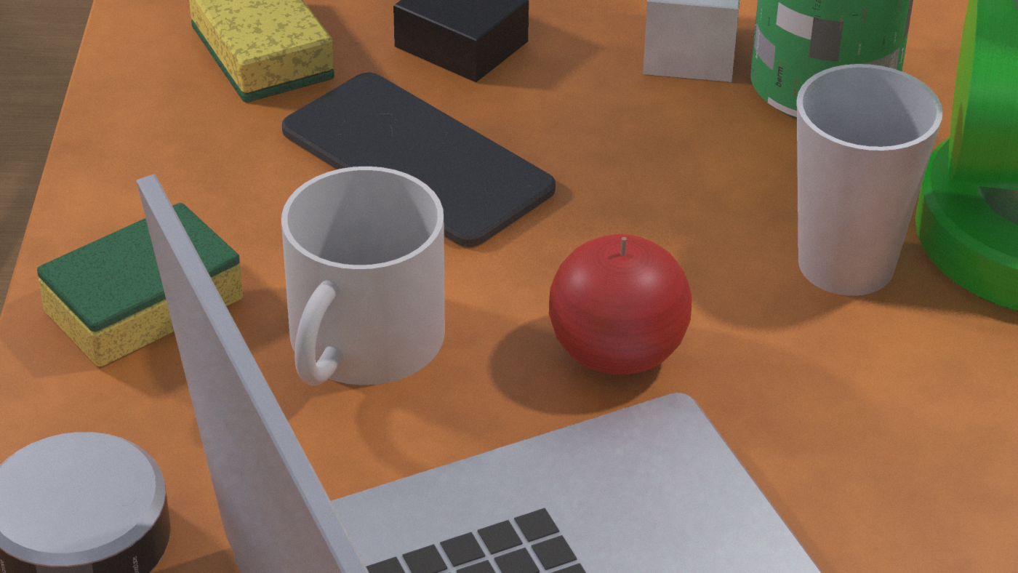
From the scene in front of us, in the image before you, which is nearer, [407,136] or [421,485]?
[421,485]

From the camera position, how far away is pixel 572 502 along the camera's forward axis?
41.36 inches

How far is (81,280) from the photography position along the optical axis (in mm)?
1138

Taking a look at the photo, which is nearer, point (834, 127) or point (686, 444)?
point (686, 444)

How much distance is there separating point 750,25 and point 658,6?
9.7 centimetres

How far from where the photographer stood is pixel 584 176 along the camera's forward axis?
4.128 ft

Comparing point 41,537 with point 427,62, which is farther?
point 427,62

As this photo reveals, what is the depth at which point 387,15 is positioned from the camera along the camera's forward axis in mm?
1378

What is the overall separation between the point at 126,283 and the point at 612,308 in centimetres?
25.3

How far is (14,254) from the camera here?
8.216 ft

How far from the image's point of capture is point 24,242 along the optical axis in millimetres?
1209

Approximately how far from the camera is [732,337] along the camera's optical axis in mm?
1157

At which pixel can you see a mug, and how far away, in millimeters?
(363, 301), 1090 millimeters

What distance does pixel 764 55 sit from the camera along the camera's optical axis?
4.229 ft

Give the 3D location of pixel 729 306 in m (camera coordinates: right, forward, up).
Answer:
(0.117, 1.175, -0.011)

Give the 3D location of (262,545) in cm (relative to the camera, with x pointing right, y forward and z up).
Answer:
(-10.1, 91.0, -10.7)

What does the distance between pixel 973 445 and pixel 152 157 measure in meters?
0.491

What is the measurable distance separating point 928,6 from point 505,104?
0.942 feet
